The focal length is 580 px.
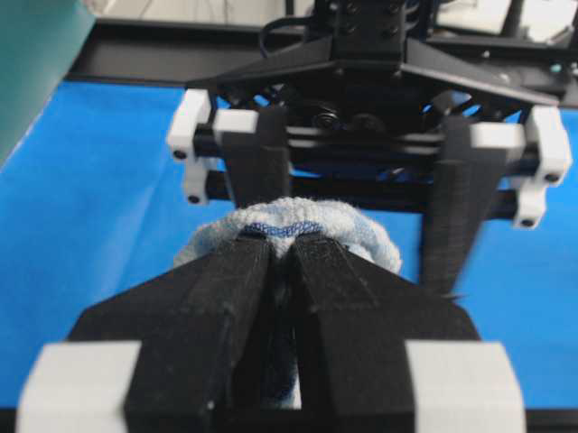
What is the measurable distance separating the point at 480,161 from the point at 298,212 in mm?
86

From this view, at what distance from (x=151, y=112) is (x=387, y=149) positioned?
526 mm

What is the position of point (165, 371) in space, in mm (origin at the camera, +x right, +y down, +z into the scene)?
(-15, 21, 76)

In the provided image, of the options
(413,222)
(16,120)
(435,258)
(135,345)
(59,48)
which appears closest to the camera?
(135,345)

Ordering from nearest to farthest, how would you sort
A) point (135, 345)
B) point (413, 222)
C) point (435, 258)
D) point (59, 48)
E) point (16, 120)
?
point (135, 345)
point (435, 258)
point (413, 222)
point (16, 120)
point (59, 48)

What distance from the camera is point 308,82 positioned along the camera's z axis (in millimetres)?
221

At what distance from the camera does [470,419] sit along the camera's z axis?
0.069m

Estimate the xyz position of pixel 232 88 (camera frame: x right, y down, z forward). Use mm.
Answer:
(-18, -49, 229)

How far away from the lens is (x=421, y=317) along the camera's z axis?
3.49 inches

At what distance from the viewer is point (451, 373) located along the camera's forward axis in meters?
0.073

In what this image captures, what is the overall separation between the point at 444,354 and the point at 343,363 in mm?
14

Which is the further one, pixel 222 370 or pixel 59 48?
pixel 59 48

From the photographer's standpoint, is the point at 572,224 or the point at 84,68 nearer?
the point at 572,224

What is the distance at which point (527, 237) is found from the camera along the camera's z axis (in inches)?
21.08

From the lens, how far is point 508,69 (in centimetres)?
80.5

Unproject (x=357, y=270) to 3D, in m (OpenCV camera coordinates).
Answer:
(0.015, 0.011, 0.113)

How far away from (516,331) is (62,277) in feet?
1.232

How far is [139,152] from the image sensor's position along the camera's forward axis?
62.6 centimetres

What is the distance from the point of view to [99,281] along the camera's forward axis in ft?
1.594

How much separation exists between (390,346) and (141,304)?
0.041 metres

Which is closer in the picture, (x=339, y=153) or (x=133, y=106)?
(x=339, y=153)

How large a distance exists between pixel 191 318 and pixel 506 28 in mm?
2446

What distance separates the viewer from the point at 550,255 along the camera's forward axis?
0.518 metres
